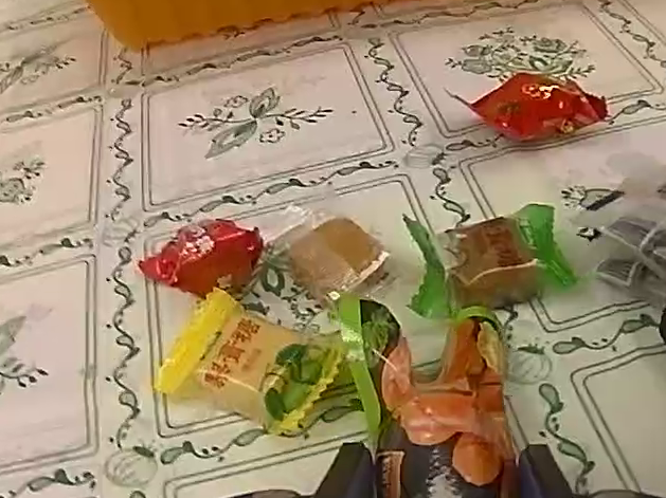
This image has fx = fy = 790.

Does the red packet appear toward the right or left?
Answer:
right
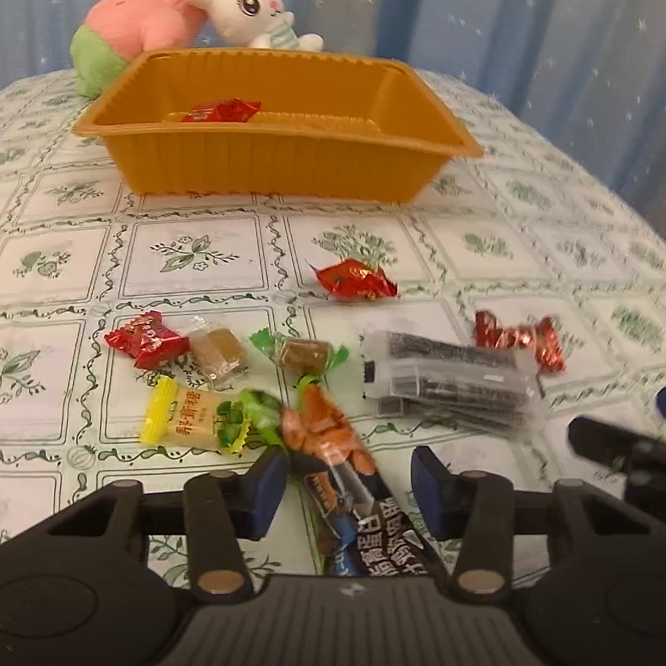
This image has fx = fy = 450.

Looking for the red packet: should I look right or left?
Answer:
left
